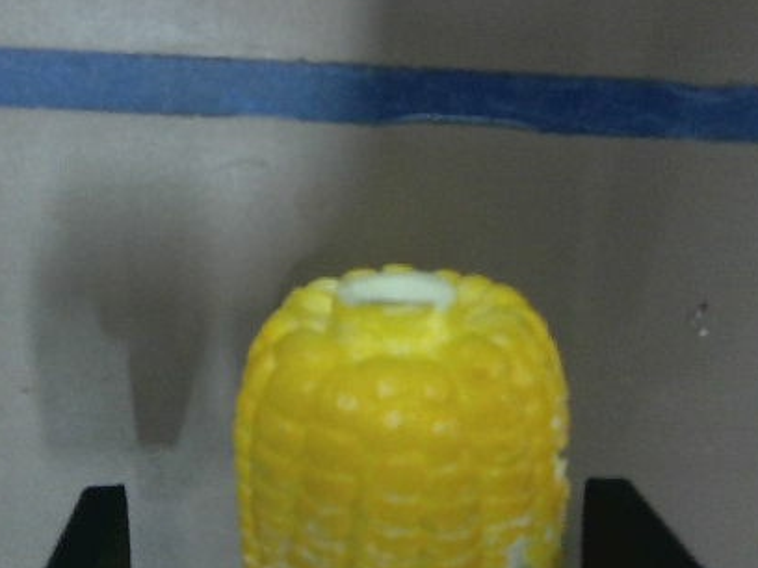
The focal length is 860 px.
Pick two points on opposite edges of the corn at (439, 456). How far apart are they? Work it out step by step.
Physical size ≈ 4.7 cm
Edge pixels: (236, 456), (561, 456)
Size in pixels = 561 − 236 = 325 px
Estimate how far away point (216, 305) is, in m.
0.154
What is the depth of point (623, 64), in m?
0.142
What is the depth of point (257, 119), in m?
0.144
